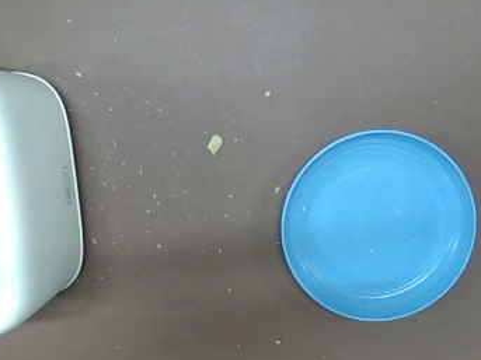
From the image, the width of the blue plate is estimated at 0.197 m.
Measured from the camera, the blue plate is 0.569 m away.
